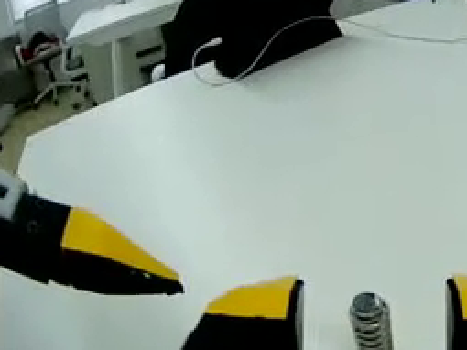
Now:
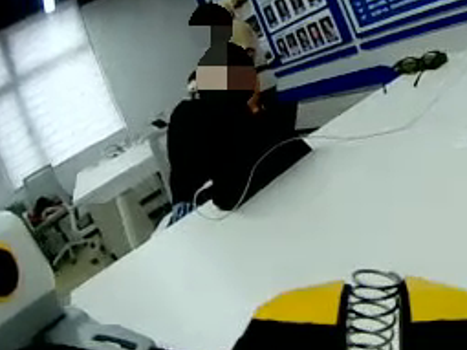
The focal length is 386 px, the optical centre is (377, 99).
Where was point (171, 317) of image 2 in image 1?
[126, 197]
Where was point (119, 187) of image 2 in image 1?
[117, 33]
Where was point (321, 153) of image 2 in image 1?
[353, 41]
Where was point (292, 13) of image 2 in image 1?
out of view
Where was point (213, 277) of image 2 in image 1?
[192, 155]
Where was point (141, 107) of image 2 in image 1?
out of view
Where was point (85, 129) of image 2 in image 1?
out of view
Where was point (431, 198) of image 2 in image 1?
out of view
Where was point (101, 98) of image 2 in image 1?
out of view
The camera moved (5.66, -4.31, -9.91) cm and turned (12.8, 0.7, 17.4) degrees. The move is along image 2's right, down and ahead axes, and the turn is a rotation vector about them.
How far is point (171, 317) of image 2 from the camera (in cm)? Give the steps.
Same point in image 1: (126, 197)
Lens distortion: too large to triangulate
Estimated depth ≈ 34.8 cm
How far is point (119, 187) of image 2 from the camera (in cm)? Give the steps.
Same point in image 1: (117, 33)
Lens distortion: too large to triangulate
Estimated depth ≈ 163.5 cm
